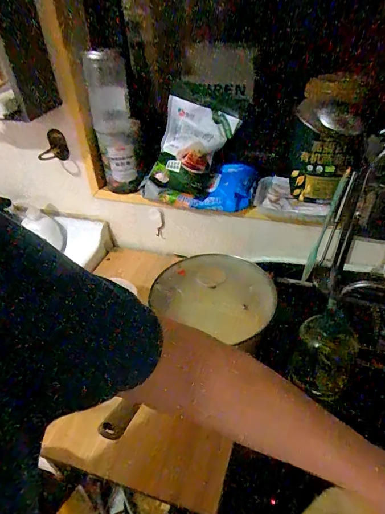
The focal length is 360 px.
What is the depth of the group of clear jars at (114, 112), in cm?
78.3
